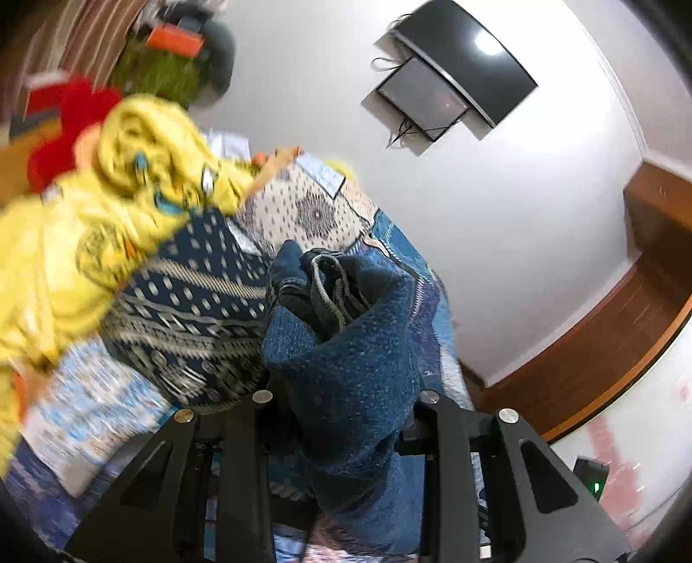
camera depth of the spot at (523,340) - 1.81 meters
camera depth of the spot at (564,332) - 1.64 meters
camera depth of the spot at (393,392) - 0.07 meters
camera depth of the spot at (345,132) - 1.20 meters
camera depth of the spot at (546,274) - 1.48 meters
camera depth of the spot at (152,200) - 0.24 meters
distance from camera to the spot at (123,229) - 0.21 meters
